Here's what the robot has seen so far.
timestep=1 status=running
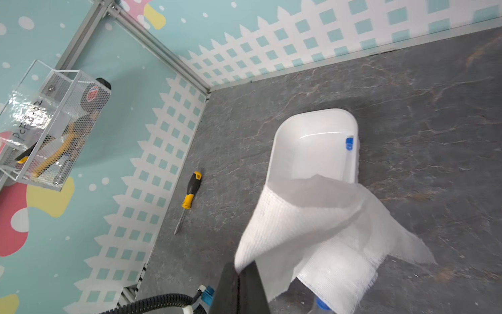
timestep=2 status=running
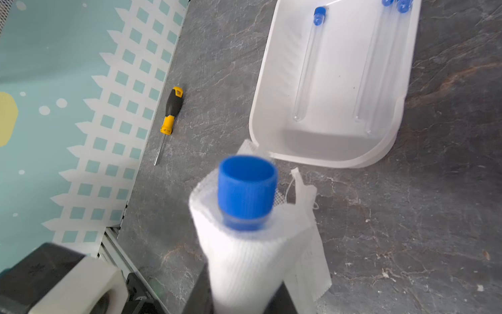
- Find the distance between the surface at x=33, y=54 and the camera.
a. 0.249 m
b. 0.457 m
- b
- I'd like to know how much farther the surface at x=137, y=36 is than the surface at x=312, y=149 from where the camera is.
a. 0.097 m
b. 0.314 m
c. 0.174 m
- b
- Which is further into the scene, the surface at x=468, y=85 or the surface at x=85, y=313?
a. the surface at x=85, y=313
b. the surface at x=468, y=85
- b
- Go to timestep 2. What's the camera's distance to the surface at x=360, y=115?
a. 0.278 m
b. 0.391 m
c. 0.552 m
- a
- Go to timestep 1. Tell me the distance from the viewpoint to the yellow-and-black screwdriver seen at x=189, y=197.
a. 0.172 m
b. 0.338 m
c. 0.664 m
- c
